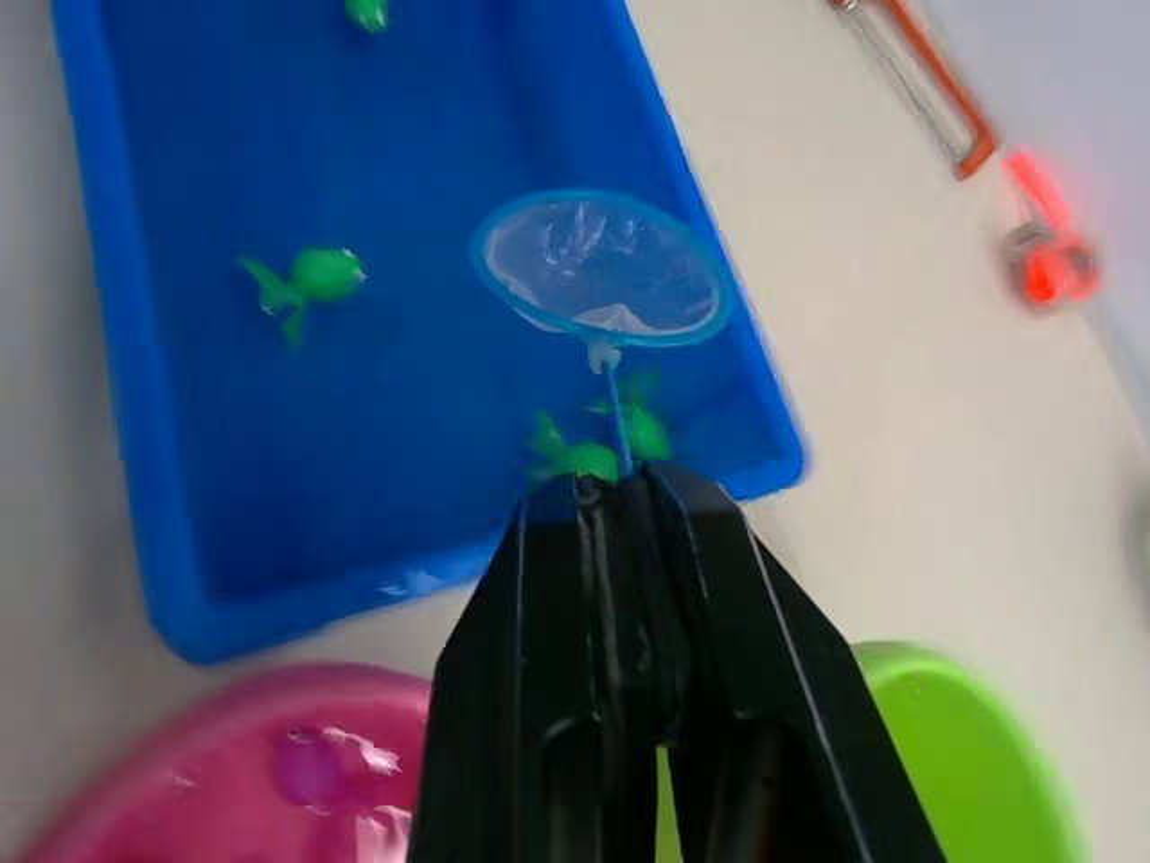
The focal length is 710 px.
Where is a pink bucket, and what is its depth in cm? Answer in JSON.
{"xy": [293, 768], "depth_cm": 17.0}
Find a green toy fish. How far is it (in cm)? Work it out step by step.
Pixel: (326, 274)
Endpoints: (262, 308), (338, 250)
Apparent size = √((338 - 262)² + (308 - 250)²) = 96 px
Actual size ≈ 3.0 cm
Distance = focal length × actual size / apparent size = 710 × 3.0 / 96 = 22.2 cm
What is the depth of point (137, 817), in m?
0.15
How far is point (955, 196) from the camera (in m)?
0.48
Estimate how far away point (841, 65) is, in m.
0.47
